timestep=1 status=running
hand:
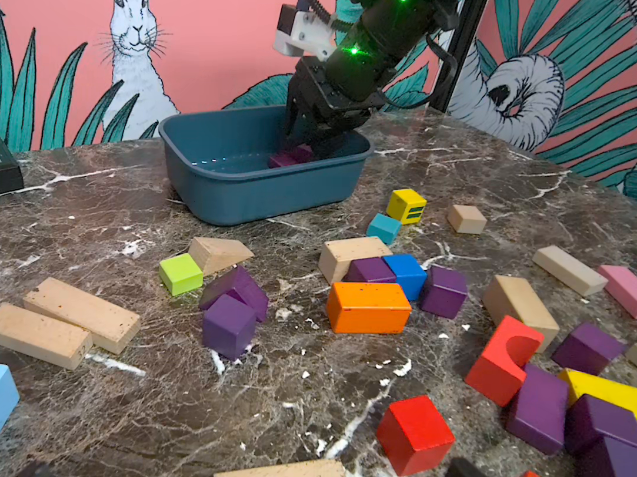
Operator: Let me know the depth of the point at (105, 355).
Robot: 26.0 centimetres
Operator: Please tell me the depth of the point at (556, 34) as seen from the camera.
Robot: 77.2 centimetres
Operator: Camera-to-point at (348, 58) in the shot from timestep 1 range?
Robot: 39.9 centimetres
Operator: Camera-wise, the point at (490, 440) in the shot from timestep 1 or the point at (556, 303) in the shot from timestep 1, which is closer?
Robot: the point at (490, 440) in the shot from timestep 1
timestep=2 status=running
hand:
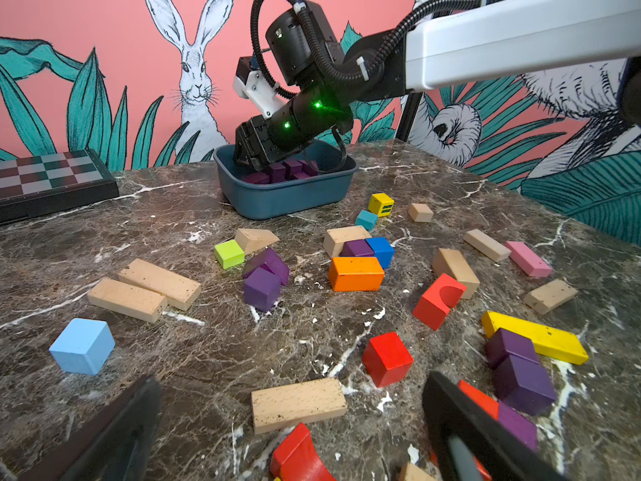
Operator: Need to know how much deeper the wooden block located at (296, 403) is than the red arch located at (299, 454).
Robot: 3.3 centimetres
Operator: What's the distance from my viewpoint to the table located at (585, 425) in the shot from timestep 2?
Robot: 27.1 centimetres
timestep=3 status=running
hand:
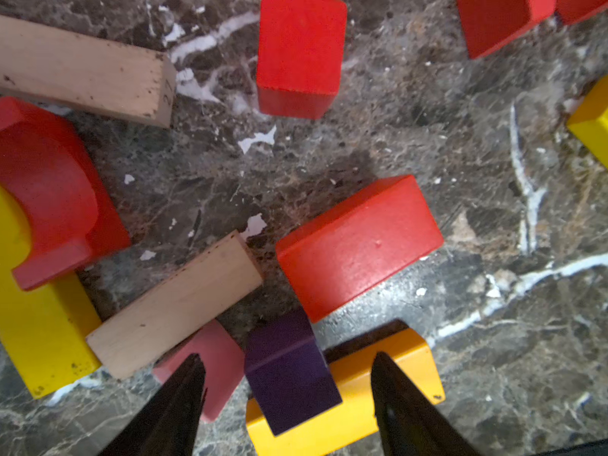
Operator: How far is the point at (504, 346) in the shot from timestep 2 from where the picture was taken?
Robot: 28.1 centimetres
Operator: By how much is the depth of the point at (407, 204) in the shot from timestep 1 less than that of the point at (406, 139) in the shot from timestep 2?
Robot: 46.0 centimetres
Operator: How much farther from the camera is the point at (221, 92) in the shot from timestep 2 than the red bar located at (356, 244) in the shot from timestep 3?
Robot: 44.2 centimetres
